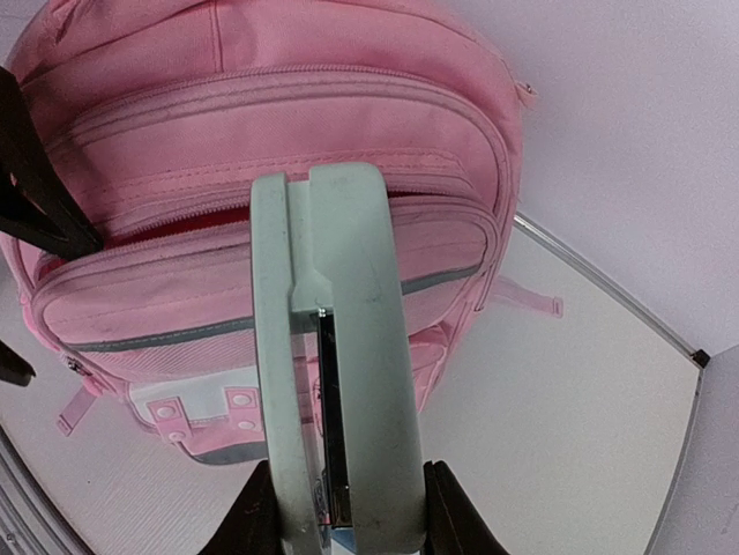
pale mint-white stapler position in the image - <346, 347>
